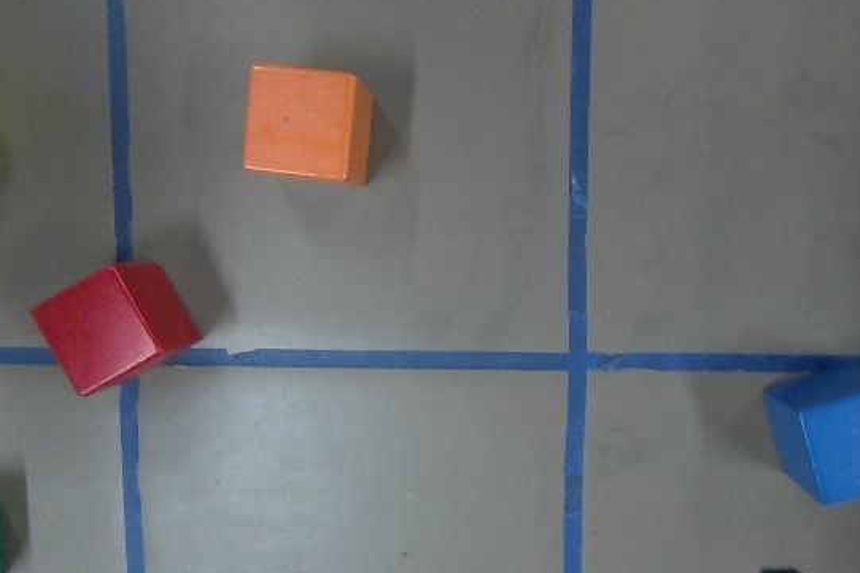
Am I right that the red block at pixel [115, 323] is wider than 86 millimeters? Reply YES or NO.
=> NO
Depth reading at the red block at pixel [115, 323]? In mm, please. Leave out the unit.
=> 352
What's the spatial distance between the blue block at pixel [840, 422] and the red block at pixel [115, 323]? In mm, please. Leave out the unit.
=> 344
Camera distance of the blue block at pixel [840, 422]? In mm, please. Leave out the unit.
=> 343
